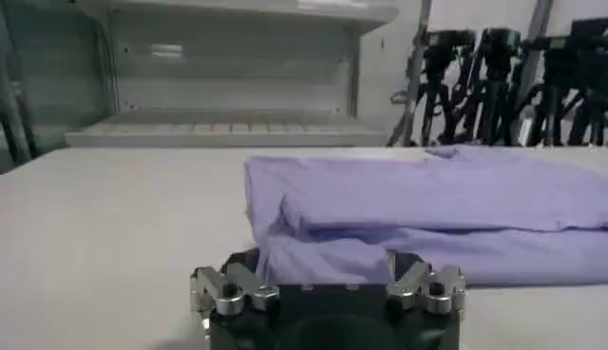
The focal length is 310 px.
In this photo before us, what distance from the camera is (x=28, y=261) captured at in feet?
0.608

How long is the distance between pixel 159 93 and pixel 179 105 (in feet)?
0.246

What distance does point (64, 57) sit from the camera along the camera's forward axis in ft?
2.645

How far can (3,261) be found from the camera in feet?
0.602

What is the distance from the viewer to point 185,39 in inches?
35.92

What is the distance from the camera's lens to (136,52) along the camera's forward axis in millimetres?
909

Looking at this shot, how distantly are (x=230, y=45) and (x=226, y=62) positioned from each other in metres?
0.051

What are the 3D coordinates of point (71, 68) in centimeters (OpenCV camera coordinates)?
(-62.6, -29.5, 83.4)

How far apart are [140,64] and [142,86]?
6.4cm

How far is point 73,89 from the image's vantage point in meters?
0.835

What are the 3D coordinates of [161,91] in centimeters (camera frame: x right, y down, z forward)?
(-42.3, -25.8, 92.3)

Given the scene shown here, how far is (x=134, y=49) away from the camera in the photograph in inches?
35.63

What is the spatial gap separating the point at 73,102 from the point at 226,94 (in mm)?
408

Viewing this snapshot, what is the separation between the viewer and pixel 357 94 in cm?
104.4

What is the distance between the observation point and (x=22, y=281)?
171 millimetres

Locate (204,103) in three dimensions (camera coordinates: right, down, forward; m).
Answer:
(-0.297, -0.224, 0.924)
